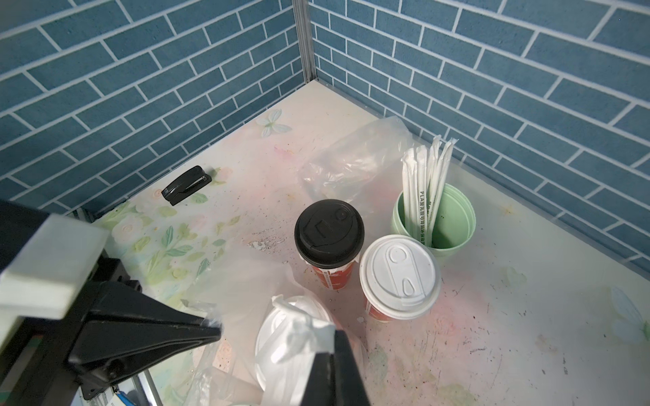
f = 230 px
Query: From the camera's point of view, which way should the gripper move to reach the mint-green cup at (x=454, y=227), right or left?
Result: right
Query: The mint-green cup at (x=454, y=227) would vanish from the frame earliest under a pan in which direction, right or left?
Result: left
